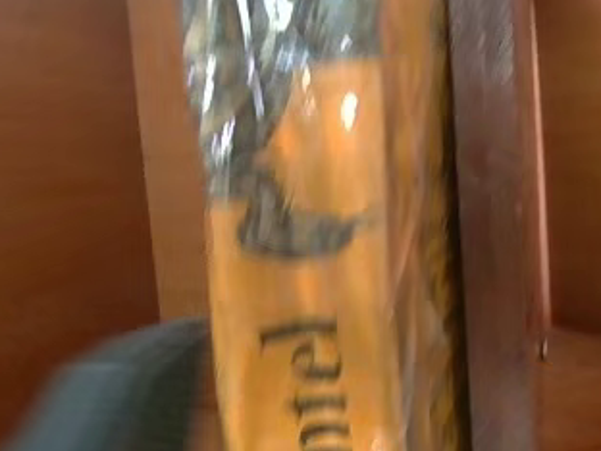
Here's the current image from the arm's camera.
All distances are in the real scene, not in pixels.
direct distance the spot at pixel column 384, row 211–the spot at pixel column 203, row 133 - 20mm
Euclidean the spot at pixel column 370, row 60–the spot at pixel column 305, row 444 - 41mm
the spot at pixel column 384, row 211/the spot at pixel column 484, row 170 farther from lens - The spot at pixel column 484, row 170
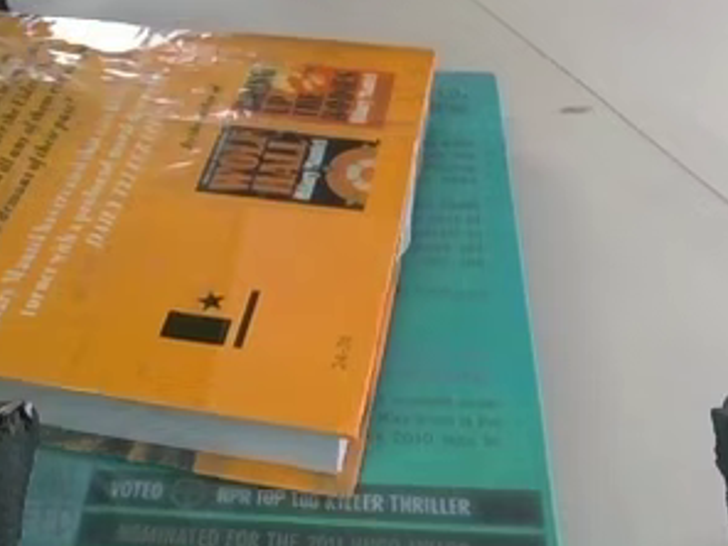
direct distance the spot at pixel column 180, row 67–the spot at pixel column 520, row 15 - 186mm
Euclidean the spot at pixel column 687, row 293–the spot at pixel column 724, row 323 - 15mm
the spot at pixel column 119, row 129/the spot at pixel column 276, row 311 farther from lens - The spot at pixel column 119, row 129
